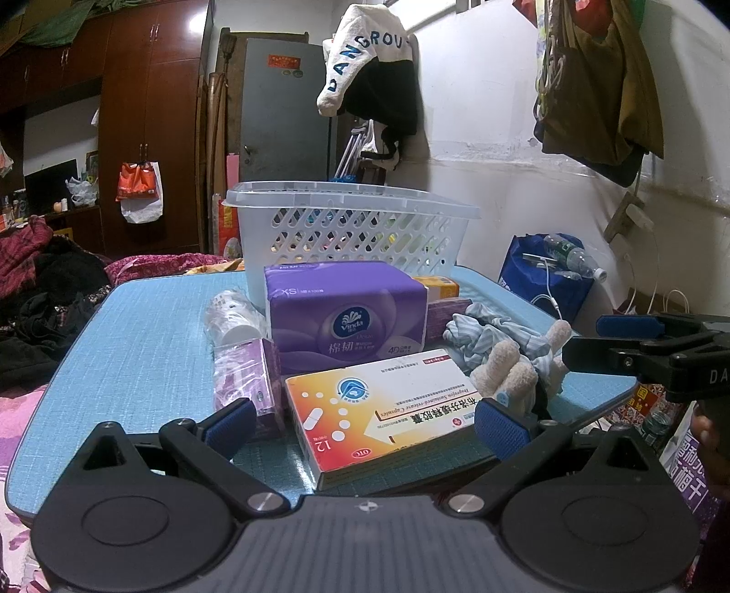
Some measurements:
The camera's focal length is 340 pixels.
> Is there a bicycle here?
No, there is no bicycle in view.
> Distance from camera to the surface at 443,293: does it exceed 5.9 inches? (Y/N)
Y
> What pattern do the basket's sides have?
Rows of small slotted holes
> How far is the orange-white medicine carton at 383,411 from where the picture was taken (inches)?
7.6 inches
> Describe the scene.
A black gripper with blue pads reaches toward a blue-topped table holding several boxes, a pack of tissues and a plastic basket. Behind it are a dark wooden cupboard, a grey metal door and clothes hanging by a white wall. Piles of fabric lie to the left.
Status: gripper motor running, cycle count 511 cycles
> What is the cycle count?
511 cycles
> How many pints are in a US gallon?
8 pints
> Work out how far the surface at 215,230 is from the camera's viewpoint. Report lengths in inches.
92.7 inches
